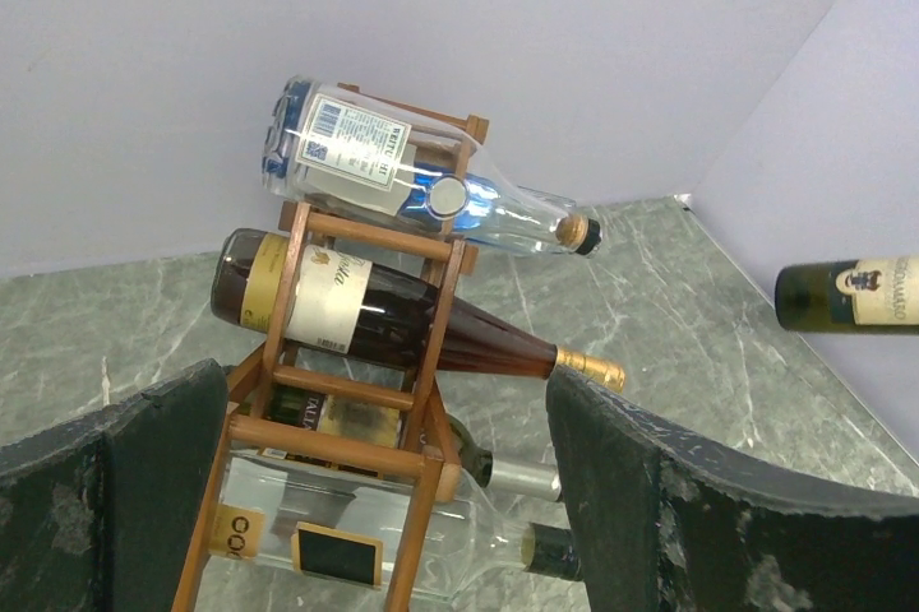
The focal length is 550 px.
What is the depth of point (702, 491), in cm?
7.4
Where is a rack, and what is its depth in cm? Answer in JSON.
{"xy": [425, 464], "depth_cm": 26.2}
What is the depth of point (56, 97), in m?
0.452
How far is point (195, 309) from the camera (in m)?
0.569
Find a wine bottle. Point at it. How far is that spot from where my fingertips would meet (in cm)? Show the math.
Where the fingertips would meet: at (384, 374), depth ≈ 14.9 cm
Wine bottle: at (853, 296), depth ≈ 51.9 cm
Forward = object depth - fingertip depth = 51.9 - 14.9 = 37.0 cm
Right of the fingertips ≈ 43.2 cm
Down from the fingertips ≈ -3.0 cm
Distance = √(forward² + right² + down²) = √(37.0² + 43.2² + (-3.0)²) = 57.0 cm
